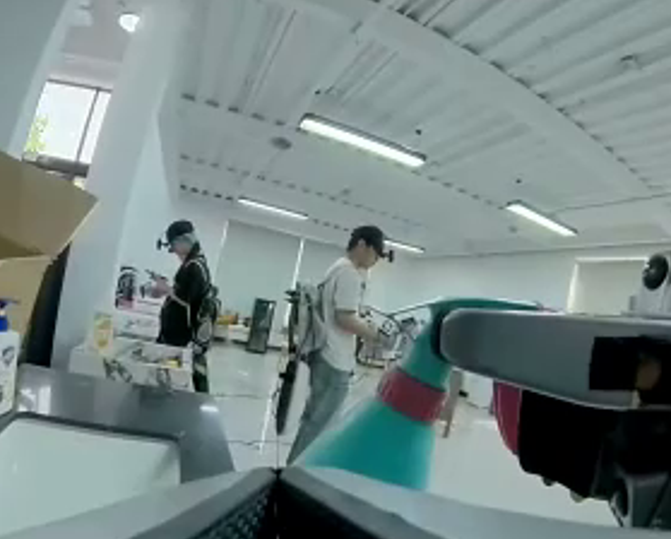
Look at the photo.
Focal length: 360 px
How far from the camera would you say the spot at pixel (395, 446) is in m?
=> 0.15m
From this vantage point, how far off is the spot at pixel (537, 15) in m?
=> 1.74m
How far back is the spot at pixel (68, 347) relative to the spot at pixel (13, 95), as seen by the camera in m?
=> 0.72m
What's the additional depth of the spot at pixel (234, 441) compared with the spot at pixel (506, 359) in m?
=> 2.24m
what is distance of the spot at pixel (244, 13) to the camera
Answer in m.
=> 2.06m
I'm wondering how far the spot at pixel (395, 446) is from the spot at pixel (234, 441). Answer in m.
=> 2.60m
